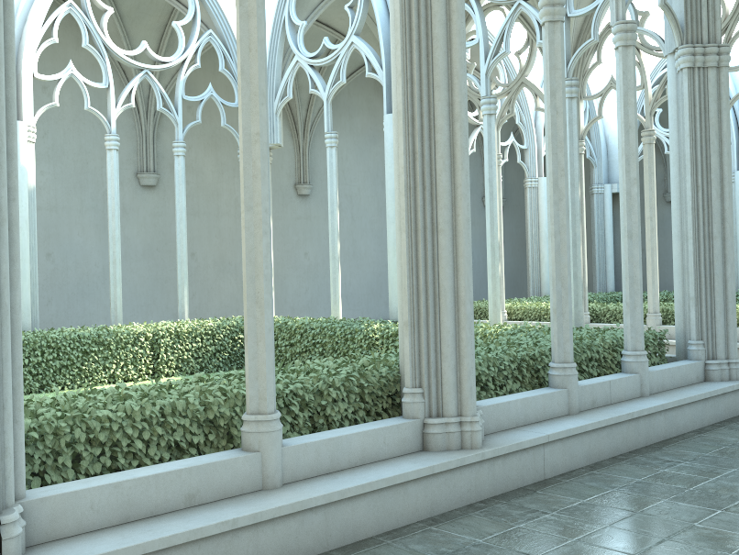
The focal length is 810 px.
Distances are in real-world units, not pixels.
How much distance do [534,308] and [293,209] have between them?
741 cm

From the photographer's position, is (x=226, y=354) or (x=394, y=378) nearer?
(x=394, y=378)

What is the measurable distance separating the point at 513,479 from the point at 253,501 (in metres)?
2.30

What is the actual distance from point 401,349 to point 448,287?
67 cm

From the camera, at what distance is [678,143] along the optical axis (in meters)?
9.39

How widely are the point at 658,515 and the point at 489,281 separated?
20.3 ft

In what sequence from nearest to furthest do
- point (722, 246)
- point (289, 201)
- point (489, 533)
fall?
point (489, 533)
point (722, 246)
point (289, 201)

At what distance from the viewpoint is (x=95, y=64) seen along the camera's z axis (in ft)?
57.5

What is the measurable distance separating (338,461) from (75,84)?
47.2 feet

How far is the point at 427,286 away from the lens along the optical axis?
5907 mm

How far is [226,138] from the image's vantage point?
19.9 meters

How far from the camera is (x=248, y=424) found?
16.0 feet

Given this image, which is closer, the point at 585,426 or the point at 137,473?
the point at 137,473

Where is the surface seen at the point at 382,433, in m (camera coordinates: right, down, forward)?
(0.09, 1.07, 5.59)

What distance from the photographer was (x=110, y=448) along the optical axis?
4.81 meters

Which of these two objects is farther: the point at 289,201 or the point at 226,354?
the point at 289,201

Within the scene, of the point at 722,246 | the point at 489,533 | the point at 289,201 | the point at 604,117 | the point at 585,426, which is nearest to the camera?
the point at 489,533

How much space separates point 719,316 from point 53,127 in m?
13.5

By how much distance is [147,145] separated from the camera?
18.2 m

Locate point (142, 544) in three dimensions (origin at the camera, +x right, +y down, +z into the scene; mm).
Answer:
(-1104, 1298, 3932)

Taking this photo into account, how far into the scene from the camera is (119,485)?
4221 mm

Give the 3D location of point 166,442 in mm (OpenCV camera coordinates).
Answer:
(-1254, 1019, 4987)

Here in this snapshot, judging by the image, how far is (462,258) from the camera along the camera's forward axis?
5898 millimetres
